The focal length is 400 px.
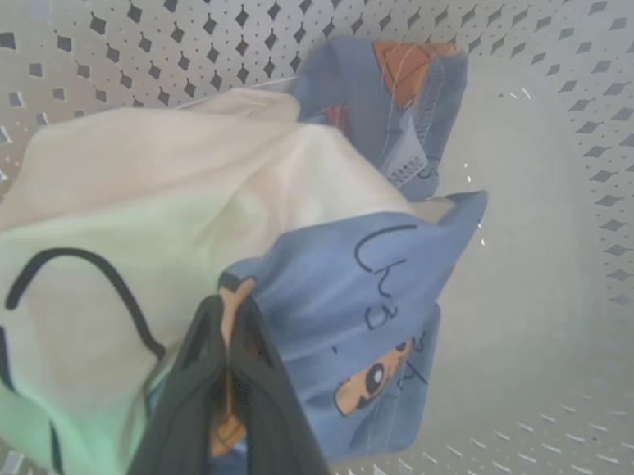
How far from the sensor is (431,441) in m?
0.21

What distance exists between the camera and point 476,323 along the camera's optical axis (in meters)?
0.22

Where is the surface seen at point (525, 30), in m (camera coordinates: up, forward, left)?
(0.078, 0.167, -0.078)

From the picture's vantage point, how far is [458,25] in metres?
0.16

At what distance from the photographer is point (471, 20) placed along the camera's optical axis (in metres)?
0.16

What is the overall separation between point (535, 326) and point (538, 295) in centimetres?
1.6

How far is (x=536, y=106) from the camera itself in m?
0.20

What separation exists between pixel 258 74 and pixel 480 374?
18.0 centimetres

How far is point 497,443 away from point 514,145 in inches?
5.53

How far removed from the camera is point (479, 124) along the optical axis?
0.21 meters

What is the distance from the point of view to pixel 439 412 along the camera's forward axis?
0.21 m

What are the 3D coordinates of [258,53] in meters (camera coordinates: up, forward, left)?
(0.069, 0.150, 0.022)

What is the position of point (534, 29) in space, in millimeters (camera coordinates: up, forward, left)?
(78, 166, -81)

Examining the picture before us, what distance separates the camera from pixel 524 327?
0.23 m

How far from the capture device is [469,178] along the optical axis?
21.7 centimetres

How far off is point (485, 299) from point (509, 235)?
0.03 meters
